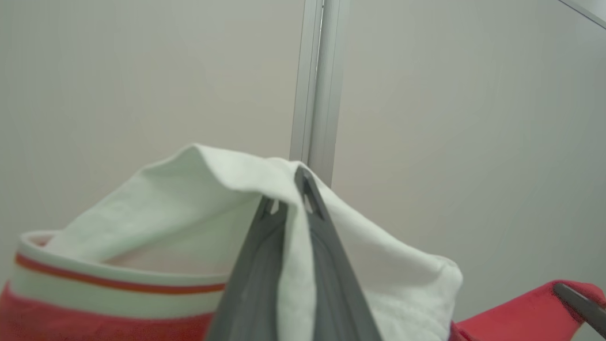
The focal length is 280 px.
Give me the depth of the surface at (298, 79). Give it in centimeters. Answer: 42.5 cm.
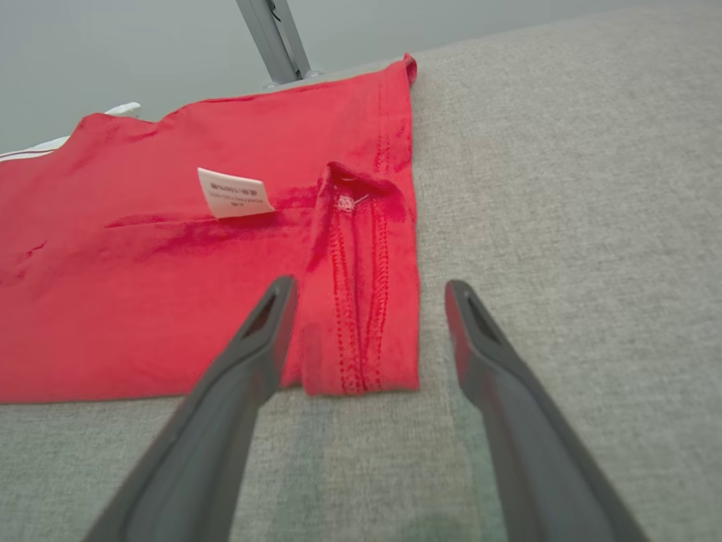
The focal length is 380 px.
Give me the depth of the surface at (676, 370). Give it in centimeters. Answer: 10.6 cm.
